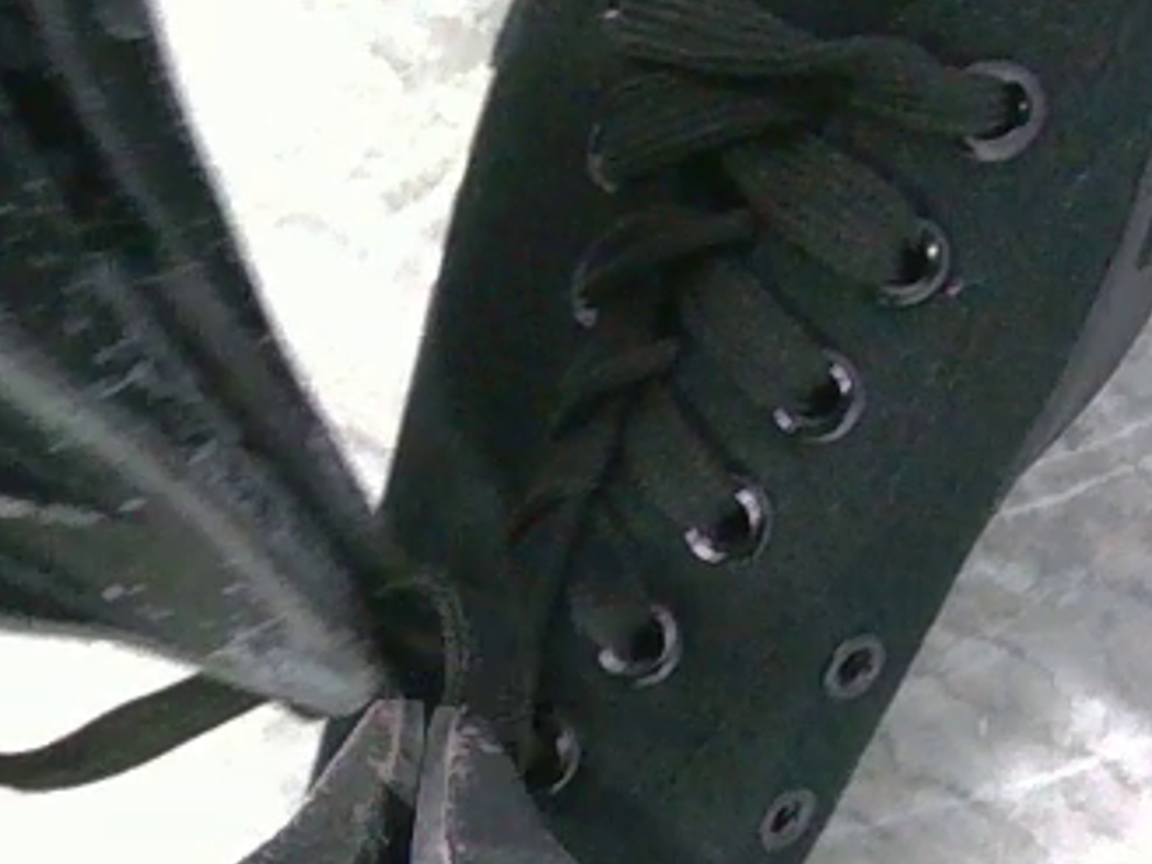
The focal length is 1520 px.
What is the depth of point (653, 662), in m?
0.165
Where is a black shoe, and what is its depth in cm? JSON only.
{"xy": [898, 8], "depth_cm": 15.5}
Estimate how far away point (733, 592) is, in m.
0.163
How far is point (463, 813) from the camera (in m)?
0.114
